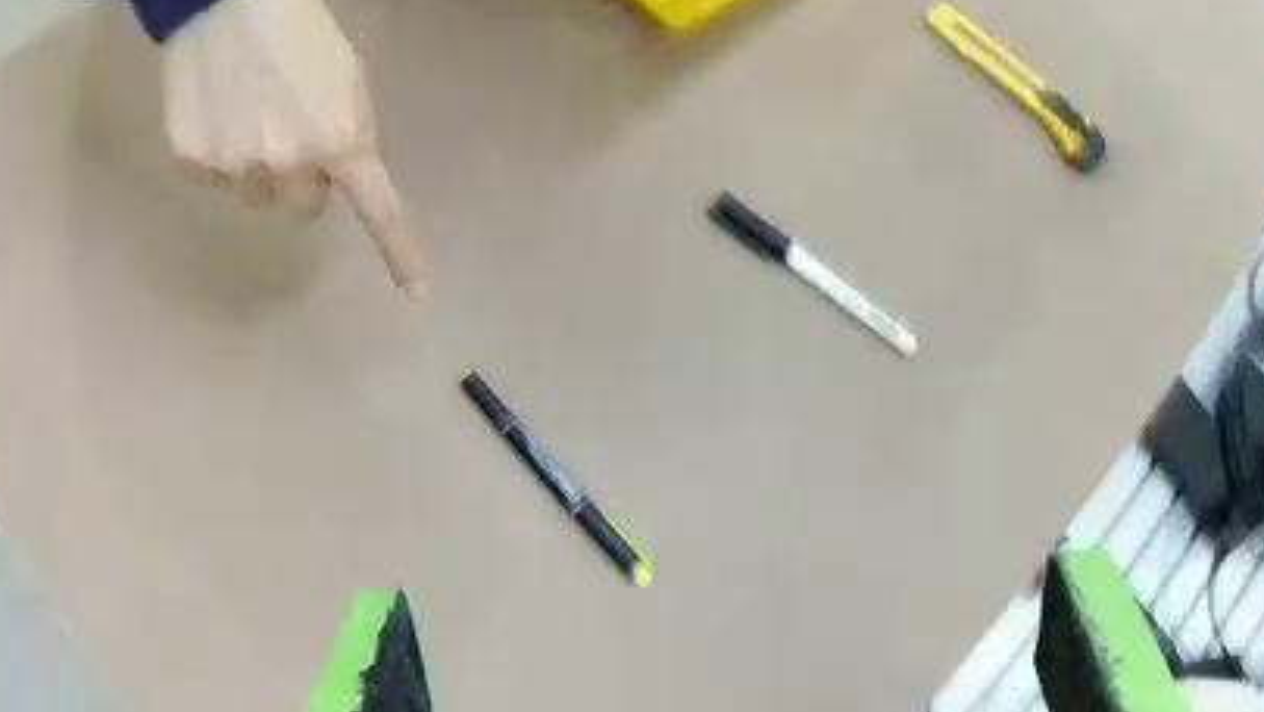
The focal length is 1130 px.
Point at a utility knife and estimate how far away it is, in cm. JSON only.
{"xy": [1019, 82], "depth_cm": 68.6}
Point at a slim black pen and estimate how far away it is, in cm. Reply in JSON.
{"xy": [557, 482], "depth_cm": 52.7}
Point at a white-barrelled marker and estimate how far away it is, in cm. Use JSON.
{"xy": [813, 276], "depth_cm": 60.0}
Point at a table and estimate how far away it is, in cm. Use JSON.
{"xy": [129, 398], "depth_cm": 50.8}
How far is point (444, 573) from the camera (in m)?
0.505
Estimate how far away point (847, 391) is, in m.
0.582
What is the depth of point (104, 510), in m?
0.483
